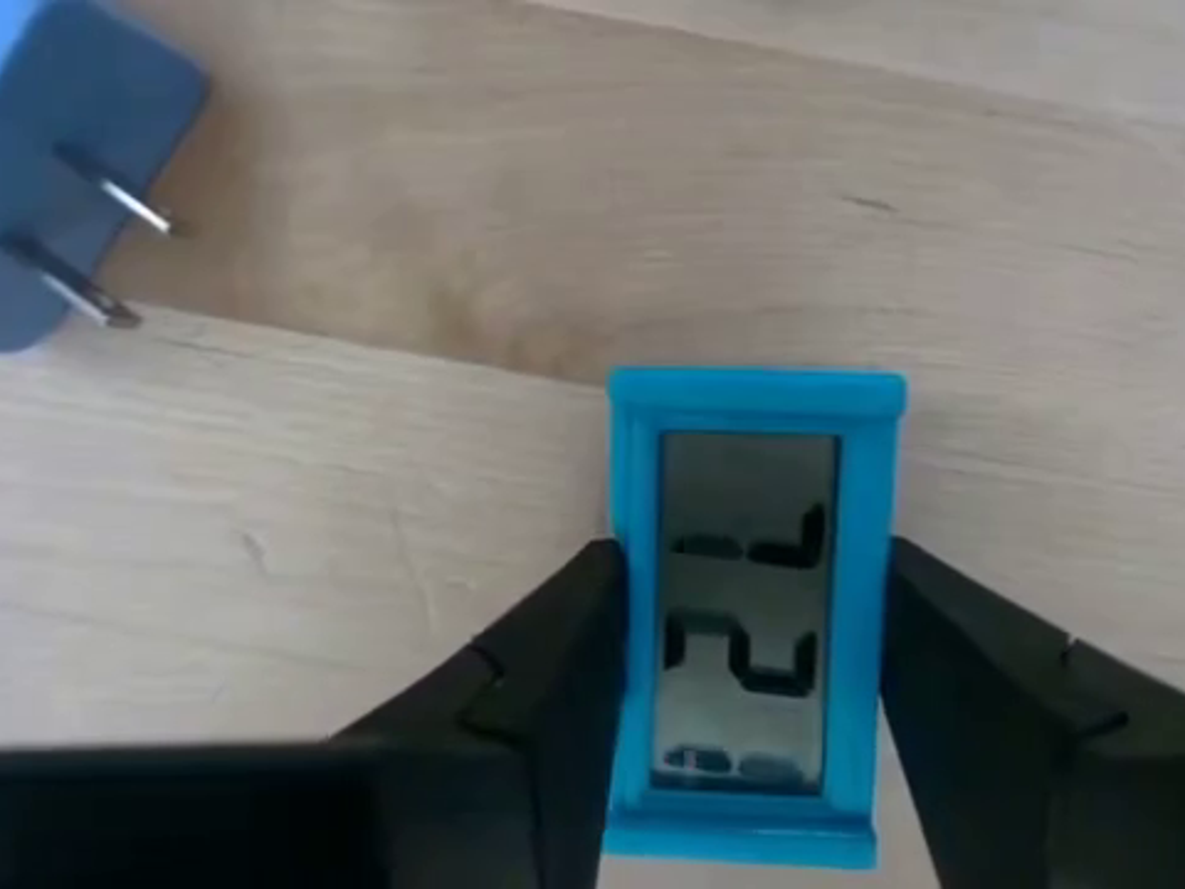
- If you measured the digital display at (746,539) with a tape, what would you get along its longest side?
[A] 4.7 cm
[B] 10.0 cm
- A
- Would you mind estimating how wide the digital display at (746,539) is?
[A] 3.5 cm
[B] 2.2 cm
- B
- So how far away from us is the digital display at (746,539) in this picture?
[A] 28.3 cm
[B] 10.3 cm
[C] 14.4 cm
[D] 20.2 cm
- B
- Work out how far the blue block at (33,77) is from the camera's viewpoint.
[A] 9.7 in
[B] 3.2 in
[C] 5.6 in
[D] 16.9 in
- B
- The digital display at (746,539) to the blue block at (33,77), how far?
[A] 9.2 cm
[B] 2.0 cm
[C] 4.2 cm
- A
